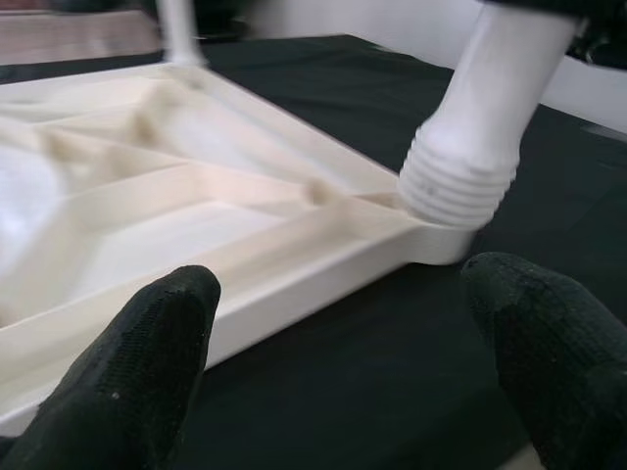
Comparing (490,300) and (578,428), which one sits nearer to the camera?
(578,428)

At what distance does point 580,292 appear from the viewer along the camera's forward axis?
0.073m

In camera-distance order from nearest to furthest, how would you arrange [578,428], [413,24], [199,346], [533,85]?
[578,428], [199,346], [533,85], [413,24]

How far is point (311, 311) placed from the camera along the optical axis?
0.830 feet

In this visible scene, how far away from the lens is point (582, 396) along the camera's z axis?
0.199 ft

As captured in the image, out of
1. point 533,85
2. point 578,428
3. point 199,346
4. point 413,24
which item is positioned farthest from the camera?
point 413,24

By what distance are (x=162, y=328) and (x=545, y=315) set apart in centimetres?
6.8

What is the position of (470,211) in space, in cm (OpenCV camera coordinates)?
(10.2, -1.6, 26.3)

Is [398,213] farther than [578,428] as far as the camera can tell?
Yes

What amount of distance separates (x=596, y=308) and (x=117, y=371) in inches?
3.15

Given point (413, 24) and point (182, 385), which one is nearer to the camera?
point (182, 385)

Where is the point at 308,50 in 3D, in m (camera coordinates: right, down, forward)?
(-0.020, -0.425, 0.908)

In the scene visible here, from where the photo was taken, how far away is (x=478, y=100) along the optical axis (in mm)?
240

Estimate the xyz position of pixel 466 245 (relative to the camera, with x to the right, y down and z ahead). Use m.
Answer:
(0.106, 0.007, 0.281)

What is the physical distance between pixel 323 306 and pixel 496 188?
0.136m

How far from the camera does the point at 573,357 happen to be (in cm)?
6.3

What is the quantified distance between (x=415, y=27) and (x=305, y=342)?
0.806m

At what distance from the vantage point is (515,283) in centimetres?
8.0

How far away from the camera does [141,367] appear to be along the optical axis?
63mm

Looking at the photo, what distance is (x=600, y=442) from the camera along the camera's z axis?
0.059 m

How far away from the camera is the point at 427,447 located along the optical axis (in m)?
0.204

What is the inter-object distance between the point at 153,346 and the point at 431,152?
0.746 ft
